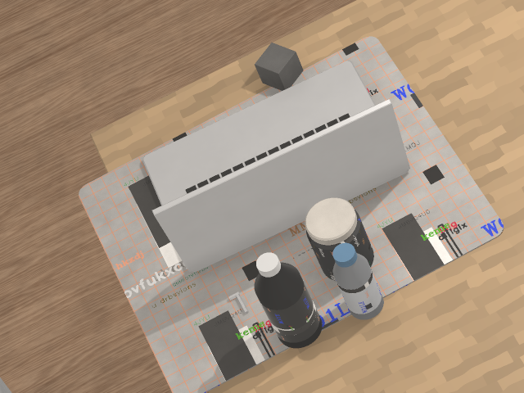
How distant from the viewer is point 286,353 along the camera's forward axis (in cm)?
255.0

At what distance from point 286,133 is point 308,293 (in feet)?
1.114

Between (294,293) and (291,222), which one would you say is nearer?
(294,293)

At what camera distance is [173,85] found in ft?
13.728

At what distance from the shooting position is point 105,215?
9.108ft

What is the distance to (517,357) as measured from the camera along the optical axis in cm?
244.8

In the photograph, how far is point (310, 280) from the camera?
2.607 meters

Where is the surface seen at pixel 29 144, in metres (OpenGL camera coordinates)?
(-0.521, 0.116, -4.200)

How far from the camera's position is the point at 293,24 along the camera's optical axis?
4.192 meters

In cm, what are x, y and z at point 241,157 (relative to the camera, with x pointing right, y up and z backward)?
(-3.1, 5.7, -275.4)

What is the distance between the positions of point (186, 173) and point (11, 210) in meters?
1.408

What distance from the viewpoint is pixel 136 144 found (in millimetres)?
2844

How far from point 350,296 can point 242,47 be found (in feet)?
5.777

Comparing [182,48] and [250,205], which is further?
[182,48]

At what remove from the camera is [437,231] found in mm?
2596

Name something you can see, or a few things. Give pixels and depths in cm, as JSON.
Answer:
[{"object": "block", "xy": [278, 67], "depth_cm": 279.0}]

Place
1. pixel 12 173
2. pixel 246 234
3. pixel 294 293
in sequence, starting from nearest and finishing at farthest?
pixel 294 293 → pixel 246 234 → pixel 12 173

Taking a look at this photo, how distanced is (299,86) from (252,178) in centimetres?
34.7
